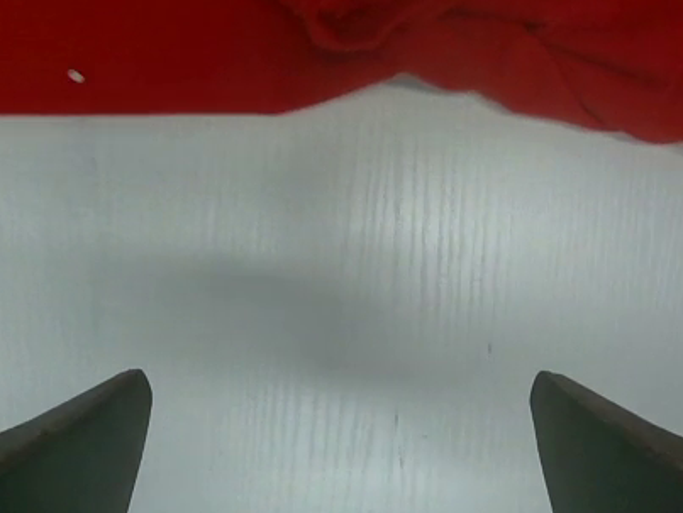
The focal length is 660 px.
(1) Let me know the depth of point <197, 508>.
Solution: approximately 27.2 centimeters
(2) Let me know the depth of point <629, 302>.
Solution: approximately 26.8 centimeters
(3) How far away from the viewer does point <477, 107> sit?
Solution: approximately 26.9 centimeters
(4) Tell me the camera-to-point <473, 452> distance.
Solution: approximately 26.8 centimeters
